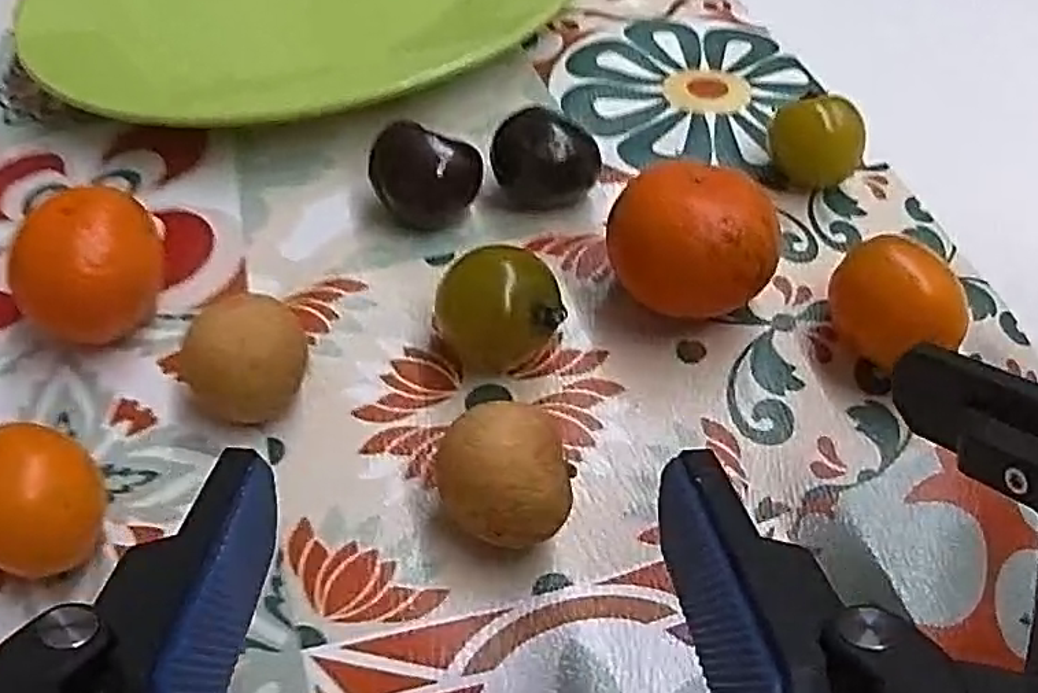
If I put my fingers on the left side of the orange at (693, 238), from the camera's view, are they between the orange at (693, 238) and the small round brown fruit at (243, 361)?
(a) no
(b) yes
b
If you nudge a selection box from the orange at (693, 238) to the small round brown fruit at (243, 361) on this image using arrow keys, do you press right or left?
(a) right
(b) left
b
